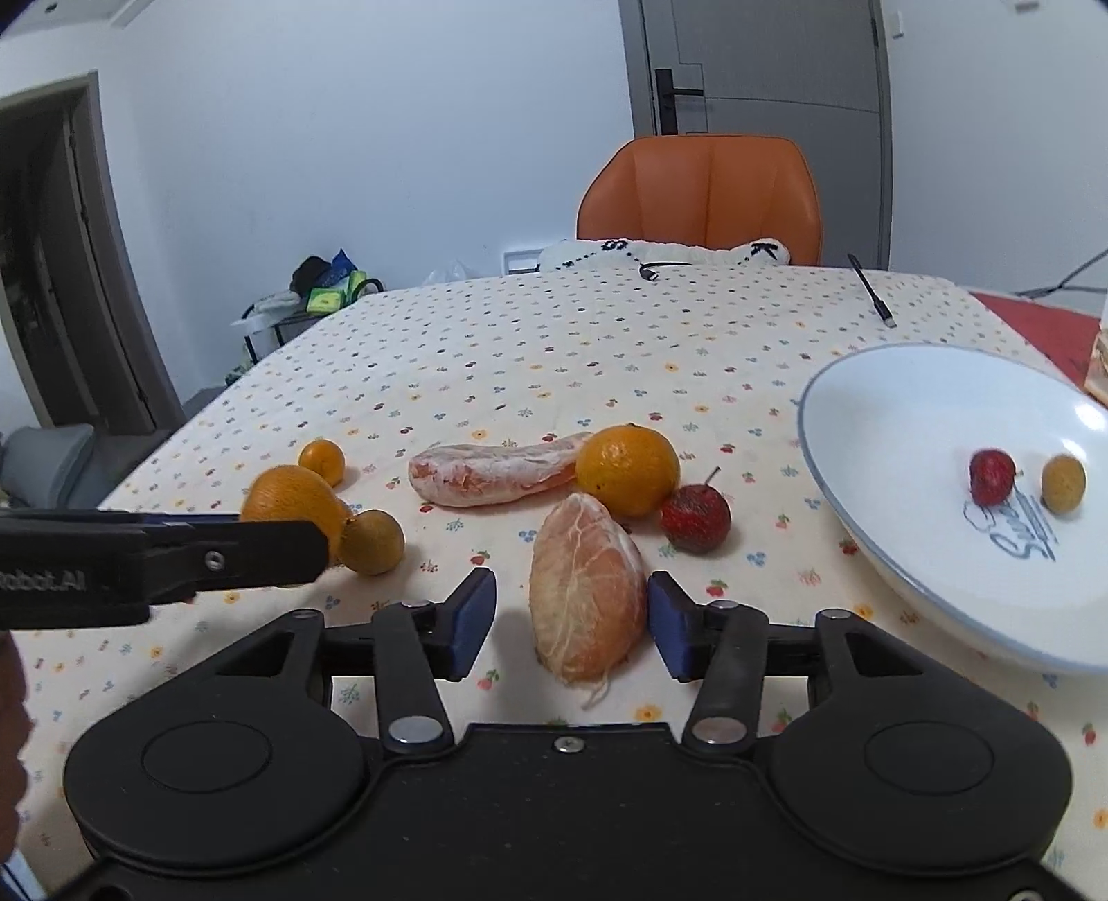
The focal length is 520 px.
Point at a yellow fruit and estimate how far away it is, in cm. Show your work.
Pixel: (629, 467)
Endpoints: (592, 437), (665, 499)
Size in the image = √((665 − 592)² + (499 − 437)²) = 96 px
Actual size ≈ 3.6 cm
Distance = focal length × actual size / size in the image = 520 × 3.6 / 96 = 19.5 cm
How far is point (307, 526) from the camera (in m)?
0.12
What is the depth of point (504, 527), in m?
0.21
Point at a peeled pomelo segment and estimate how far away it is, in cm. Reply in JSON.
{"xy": [586, 564], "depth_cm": 13.8}
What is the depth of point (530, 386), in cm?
31.8
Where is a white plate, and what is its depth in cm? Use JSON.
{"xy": [894, 423], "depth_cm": 21.3}
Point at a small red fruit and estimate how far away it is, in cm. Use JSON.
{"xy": [990, 467], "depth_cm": 16.2}
